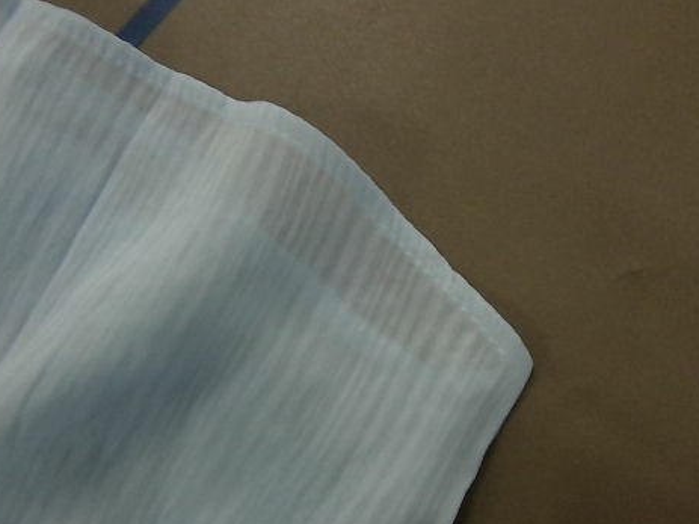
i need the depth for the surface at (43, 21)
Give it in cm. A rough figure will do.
22 centimetres
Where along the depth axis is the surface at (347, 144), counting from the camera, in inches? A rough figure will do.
8 inches
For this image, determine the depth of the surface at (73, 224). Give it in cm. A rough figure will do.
21 centimetres
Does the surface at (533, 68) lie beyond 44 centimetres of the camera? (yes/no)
no
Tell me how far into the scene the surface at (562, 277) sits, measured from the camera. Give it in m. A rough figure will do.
0.18 metres
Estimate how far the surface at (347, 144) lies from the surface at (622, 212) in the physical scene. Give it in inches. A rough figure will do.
3 inches
